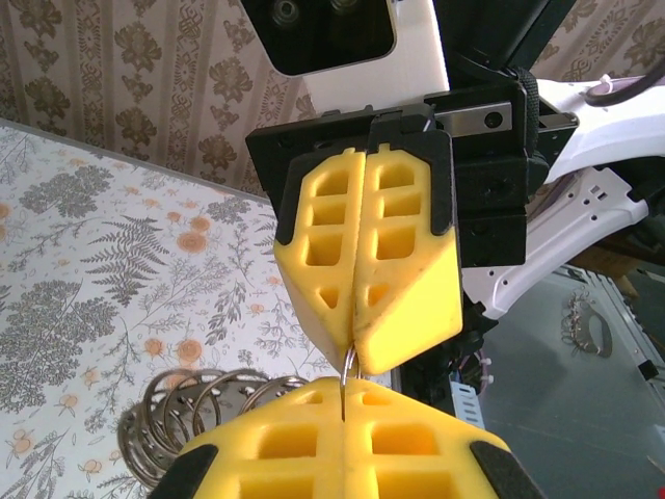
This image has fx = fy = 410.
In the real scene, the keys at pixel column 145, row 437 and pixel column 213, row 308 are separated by 17.3 centimetres, point to point.
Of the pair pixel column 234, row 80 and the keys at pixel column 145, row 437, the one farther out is pixel column 234, row 80.
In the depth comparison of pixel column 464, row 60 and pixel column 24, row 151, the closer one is pixel column 464, row 60.
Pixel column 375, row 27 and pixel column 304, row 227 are 6.4 centimetres apart.
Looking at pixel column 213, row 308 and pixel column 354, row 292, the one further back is pixel column 213, row 308.
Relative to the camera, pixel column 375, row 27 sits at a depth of 12.0 centimetres.
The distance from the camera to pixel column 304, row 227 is 11.6 centimetres.
